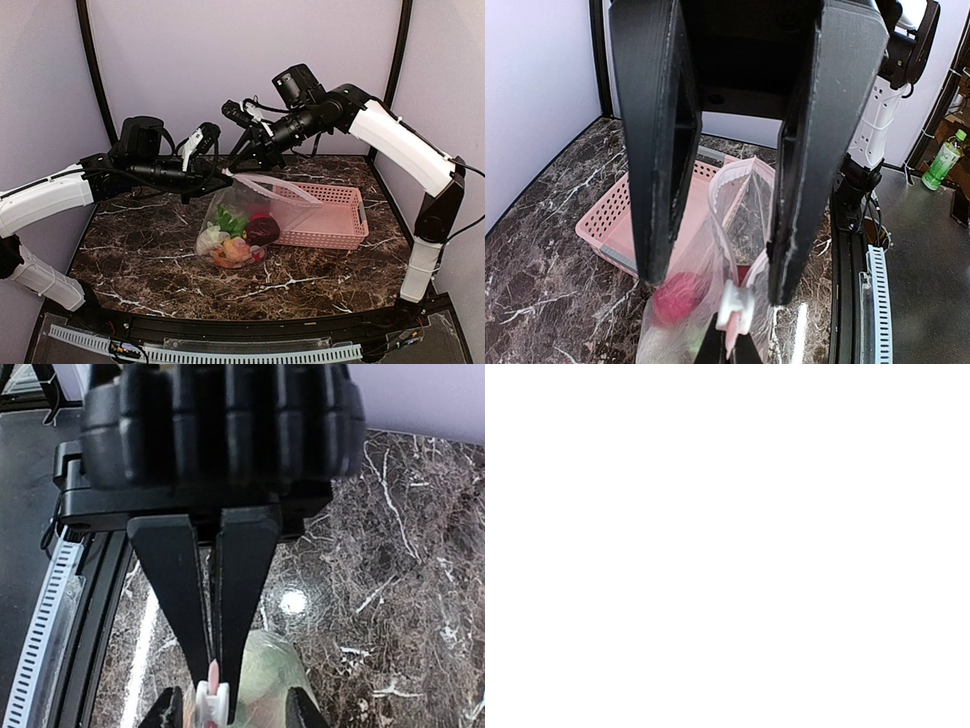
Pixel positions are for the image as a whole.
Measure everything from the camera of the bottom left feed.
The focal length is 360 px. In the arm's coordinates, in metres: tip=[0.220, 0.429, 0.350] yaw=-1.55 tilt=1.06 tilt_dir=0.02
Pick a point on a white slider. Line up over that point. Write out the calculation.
White slider: pixel (211, 701)
Where the gripper would land: (235, 708)
Error right in the picture ≈ -0.007 m
Error up in the picture ≈ 0.002 m
Picture right, in the arm's axes = (cos(yaw), sin(yaw)) = (cos(-1.55), sin(-1.55)) = (0.021, -1.000)
Picture up, in the arm's axes = (-sin(yaw), cos(yaw)) = (1.000, 0.021)
Move = error right × picture right + error up × picture up = -0.007 × (0.021, -1.000) + 0.002 × (1.000, 0.021) = (0.002, 0.007) m
Target = tip + move = (0.220, 0.429) + (0.002, 0.007) = (0.222, 0.436) m
Distance to move = √(0.002² + 0.007²) = 0.007 m
Lined up before the move (within 0.02 m)? 0.007 < 0.02, so yes
